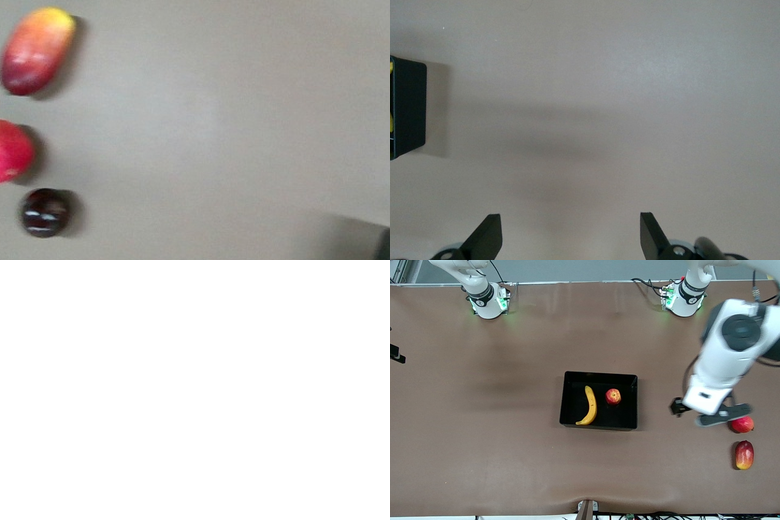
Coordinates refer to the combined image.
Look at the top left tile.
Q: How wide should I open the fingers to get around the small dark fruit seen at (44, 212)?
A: 6 centimeters
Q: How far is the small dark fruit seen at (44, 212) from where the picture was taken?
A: 49 centimeters
